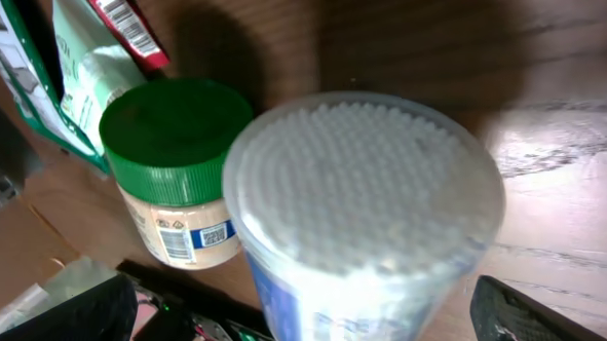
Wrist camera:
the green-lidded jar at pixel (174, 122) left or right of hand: left
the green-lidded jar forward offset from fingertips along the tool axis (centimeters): 6.9
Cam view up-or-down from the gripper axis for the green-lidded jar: up
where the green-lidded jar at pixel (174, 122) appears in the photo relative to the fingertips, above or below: above
